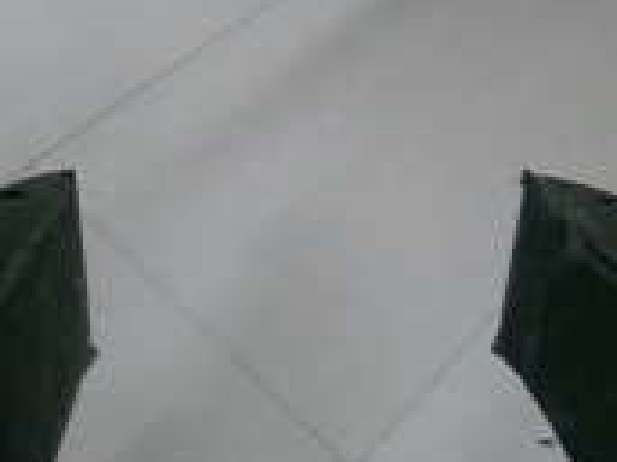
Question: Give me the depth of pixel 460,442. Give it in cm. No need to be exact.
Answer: 15 cm

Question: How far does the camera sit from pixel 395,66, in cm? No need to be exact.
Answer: 20 cm

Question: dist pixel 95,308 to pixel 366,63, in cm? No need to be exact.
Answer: 9 cm

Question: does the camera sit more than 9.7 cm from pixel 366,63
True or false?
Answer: true

